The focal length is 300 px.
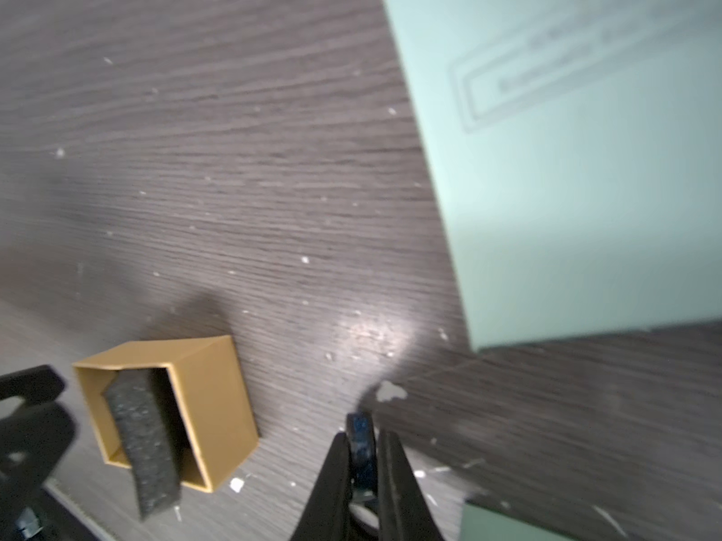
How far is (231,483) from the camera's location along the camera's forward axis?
0.519ft

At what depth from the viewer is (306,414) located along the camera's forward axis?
0.400 ft

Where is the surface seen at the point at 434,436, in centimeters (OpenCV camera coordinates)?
(2.4, 5.0, 9.7)

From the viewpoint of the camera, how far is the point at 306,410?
121mm

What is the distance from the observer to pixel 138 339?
166 millimetres

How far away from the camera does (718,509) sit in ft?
0.21

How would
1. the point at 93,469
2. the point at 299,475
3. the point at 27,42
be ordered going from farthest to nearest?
1. the point at 93,469
2. the point at 27,42
3. the point at 299,475

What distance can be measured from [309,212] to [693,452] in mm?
114

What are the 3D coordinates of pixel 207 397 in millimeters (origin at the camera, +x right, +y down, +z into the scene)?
(-58, 45, 117)

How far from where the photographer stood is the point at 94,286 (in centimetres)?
17.6

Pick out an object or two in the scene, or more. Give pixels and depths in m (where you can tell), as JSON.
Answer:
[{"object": "tan box", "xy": [215, 393], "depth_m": 0.120}, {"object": "pinched black ring", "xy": [361, 449]}]

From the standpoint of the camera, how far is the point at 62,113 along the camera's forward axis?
0.499 ft

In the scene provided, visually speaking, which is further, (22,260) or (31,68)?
(22,260)

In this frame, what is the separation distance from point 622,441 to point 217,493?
18.7 centimetres

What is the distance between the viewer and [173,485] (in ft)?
0.36

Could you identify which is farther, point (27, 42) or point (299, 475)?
point (27, 42)

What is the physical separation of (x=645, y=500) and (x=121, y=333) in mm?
228

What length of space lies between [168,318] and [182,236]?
4.3 cm
